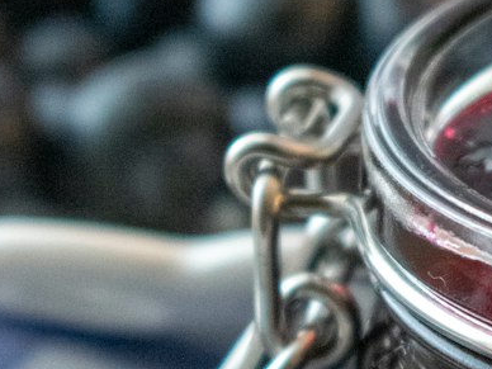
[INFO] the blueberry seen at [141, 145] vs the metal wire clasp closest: The metal wire clasp.
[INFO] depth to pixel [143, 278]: 343 mm.
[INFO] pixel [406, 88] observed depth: 276 mm.
